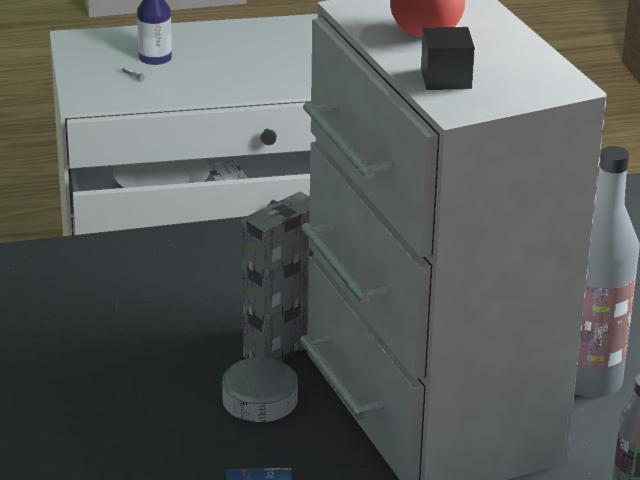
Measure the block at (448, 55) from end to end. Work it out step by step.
True size ≈ 6.1 cm
Opposite edges: (448, 27), (448, 89)
Size in pixels = 89 - 27 = 62 px
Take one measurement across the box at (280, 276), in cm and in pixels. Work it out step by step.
True size ≈ 7.7 cm
Opposite edges: (242, 276), (307, 276)
Size in pixels = 307 - 242 = 65 px
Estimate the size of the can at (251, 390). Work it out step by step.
True size ≈ 8.4 cm
Opposite edges: (222, 390), (297, 390)
Size in pixels = 297 - 222 = 75 px
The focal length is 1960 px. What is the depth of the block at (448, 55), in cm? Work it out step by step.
Distance from the camera = focal length * true size / size in pixels = 1960 * 6.1 / 62 = 192.8 cm
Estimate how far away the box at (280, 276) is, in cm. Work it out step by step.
Distance from the camera = focal length * true size / size in pixels = 1960 * 7.7 / 65 = 232.2 cm
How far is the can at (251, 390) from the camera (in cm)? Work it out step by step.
Distance from the camera = focal length * true size / size in pixels = 1960 * 8.4 / 75 = 219.5 cm
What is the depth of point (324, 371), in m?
2.142
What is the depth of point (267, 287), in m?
2.217
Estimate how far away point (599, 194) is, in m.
2.132
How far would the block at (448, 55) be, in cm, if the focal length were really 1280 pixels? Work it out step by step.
Distance from the camera = focal length * true size / size in pixels = 1280 * 6.1 / 62 = 125.9 cm
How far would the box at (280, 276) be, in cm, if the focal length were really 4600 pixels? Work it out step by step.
Distance from the camera = focal length * true size / size in pixels = 4600 * 7.7 / 65 = 544.9 cm
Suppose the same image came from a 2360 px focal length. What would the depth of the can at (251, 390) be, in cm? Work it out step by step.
Distance from the camera = focal length * true size / size in pixels = 2360 * 8.4 / 75 = 264.3 cm
